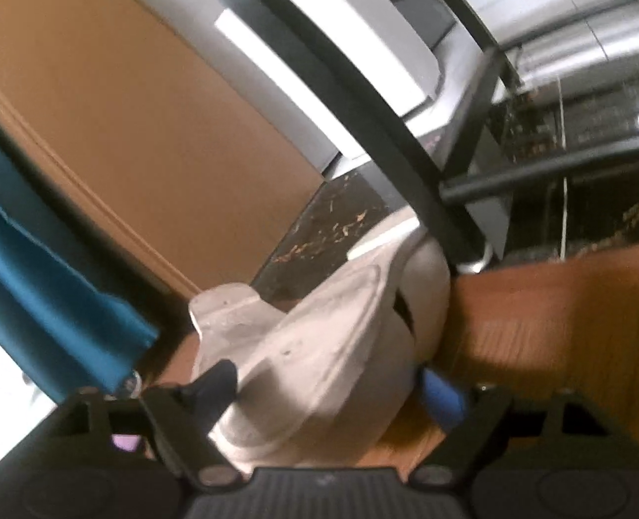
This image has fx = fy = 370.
(1) Is it the case that the spot at (152,57) lies farther from the camera than the wooden floor at (593,319)?
A. Yes
B. No
Solution: A
(2) Quick one: depth of the spot at (610,349)?
A. 0.732 m
B. 0.113 m
C. 0.393 m
D. 0.211 m
Solution: B
(3) Who is nearer to the camera, the black shoe rack at (420,175) or the spot at (453,46)?
A. the spot at (453,46)
B. the black shoe rack at (420,175)
Solution: B
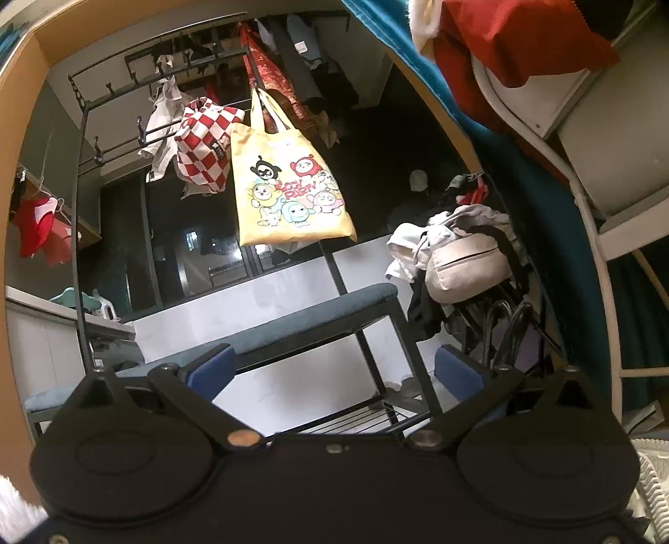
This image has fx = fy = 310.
(4) Is it the case that the yellow tote at (289,188) lies farther from the camera than the shoe rack bench at (293,322)?
A. No
B. Yes
Solution: B
(5) Quick one: depth of the spot at (165,270)?
A. 2.037 m
B. 0.998 m
Solution: A
(6) Who is nearer to the camera, the spot at (76,350) or the spot at (243,407)?
A. the spot at (76,350)
B. the spot at (243,407)
Solution: A
